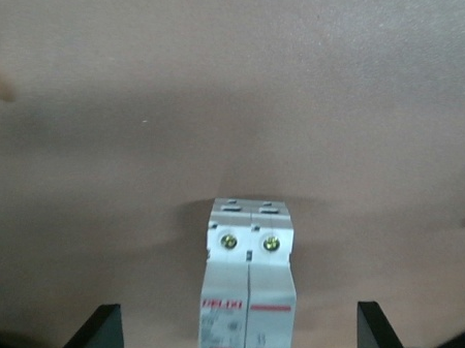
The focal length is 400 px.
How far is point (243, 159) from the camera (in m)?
0.200
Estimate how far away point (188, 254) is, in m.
0.211
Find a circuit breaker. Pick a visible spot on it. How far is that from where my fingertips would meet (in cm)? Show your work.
Where the fingertips would meet: at (239, 310), depth ≈ 16.4 cm
Circuit breaker: at (247, 329), depth ≈ 15.0 cm
Forward = object depth − fingertip depth = 15.0 − 16.4 = -1.4 cm
Right of the fingertips ≈ 0.4 cm
Down from the fingertips ≈ 0.3 cm
Straight-line distance = √(forward² + right² + down²) = √((-1.4)² + 0.4² + 0.3²) = 1.5 cm
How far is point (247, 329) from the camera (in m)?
0.150
